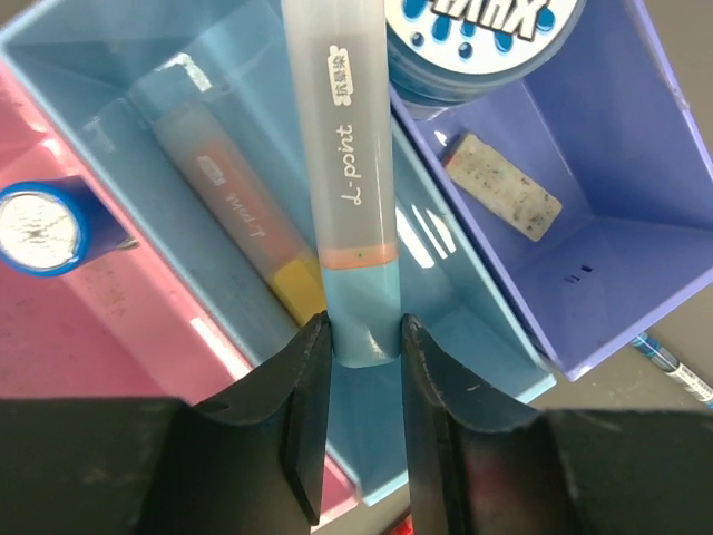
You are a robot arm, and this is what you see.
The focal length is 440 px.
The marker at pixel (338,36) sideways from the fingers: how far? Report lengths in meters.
0.007 left
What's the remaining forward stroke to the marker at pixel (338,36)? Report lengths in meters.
0.027
